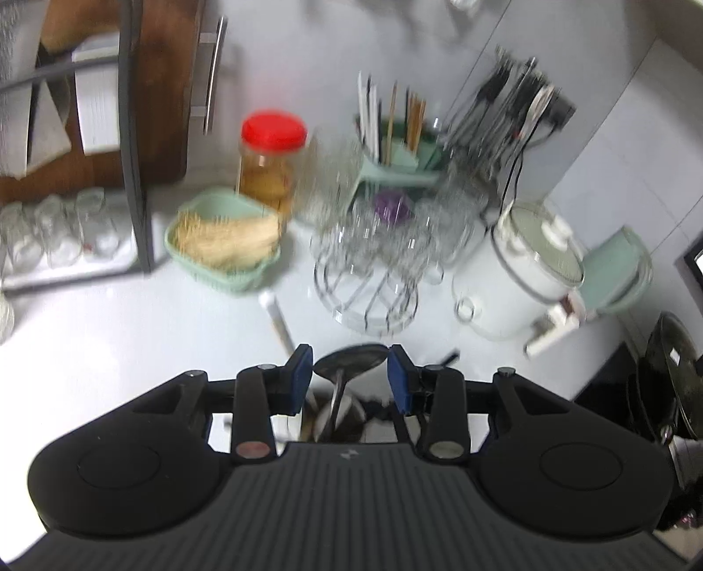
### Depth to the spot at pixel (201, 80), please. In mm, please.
~324 millimetres

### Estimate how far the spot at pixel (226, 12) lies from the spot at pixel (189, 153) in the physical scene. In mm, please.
~229 millimetres

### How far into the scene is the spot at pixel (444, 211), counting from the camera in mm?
~470 millimetres

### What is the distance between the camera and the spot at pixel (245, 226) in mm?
~393 millimetres

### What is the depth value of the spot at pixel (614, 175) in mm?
~741 millimetres

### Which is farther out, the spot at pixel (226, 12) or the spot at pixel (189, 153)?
The spot at pixel (189, 153)

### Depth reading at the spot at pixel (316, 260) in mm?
~502 millimetres

